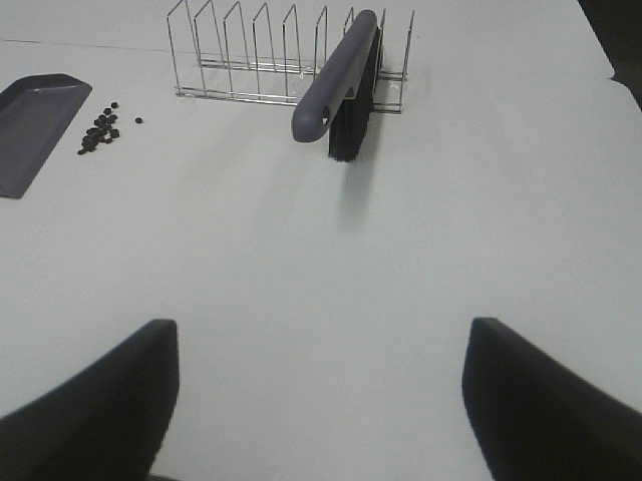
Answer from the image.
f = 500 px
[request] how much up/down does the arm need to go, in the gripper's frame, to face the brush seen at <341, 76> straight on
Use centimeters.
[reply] 3.5 cm up
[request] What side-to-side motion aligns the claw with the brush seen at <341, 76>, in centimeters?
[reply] 2.5 cm right
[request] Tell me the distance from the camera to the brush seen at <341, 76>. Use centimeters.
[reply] 43.9 cm
